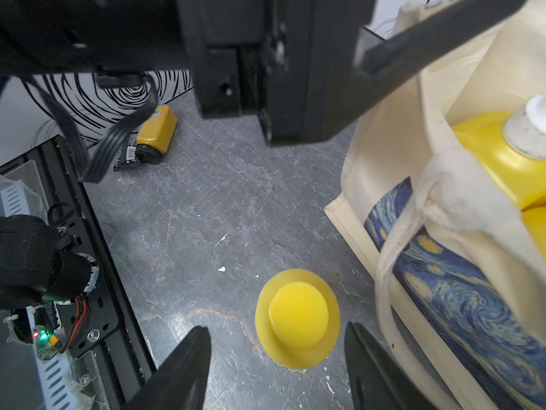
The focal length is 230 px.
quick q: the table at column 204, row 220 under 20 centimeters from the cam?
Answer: nope
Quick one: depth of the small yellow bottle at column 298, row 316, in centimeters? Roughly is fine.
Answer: Maybe 11 centimeters.
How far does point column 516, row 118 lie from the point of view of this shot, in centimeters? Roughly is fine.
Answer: It's roughly 14 centimeters from the lens.
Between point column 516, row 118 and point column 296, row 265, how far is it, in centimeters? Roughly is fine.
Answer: Around 28 centimeters, point to point.
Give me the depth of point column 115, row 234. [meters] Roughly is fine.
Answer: Close to 0.39 meters.
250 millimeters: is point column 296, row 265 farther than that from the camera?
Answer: yep
